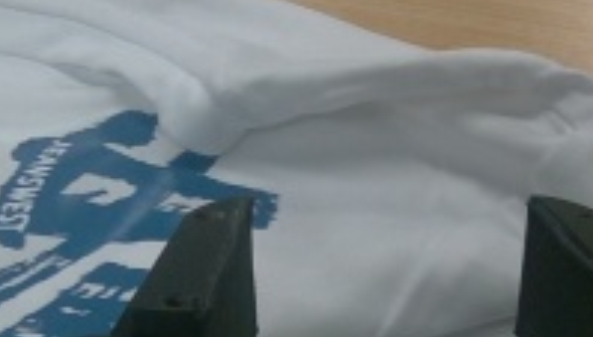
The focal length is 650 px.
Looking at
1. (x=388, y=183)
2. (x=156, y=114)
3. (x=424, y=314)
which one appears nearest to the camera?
(x=424, y=314)

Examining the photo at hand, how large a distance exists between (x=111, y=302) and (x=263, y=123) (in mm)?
53

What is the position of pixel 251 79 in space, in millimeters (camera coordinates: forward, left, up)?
(145, 10, 20)

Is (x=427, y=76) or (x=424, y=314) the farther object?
(x=427, y=76)

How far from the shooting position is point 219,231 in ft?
0.289

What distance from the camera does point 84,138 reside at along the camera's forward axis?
0.524 ft

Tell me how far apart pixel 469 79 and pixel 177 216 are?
0.221ft

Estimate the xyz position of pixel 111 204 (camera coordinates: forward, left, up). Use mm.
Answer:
(139, 39, -8)

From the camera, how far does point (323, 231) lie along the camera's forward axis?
12.3cm

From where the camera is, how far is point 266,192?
0.136 meters

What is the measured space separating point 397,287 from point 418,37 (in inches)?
3.31

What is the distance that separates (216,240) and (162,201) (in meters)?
0.055

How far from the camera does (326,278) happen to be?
109mm

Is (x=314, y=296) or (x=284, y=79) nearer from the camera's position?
(x=314, y=296)

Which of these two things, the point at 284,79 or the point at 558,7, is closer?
the point at 284,79

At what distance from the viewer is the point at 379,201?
4.96 inches

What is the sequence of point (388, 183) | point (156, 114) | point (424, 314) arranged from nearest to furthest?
1. point (424, 314)
2. point (388, 183)
3. point (156, 114)

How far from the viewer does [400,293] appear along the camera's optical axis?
0.340ft

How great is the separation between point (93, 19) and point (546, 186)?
5.02 inches

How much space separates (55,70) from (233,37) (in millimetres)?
49

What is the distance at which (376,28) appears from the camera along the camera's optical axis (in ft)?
0.565

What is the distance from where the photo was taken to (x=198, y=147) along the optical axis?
0.488 ft

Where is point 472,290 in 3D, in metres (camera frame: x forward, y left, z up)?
(0.103, -0.029, -0.020)
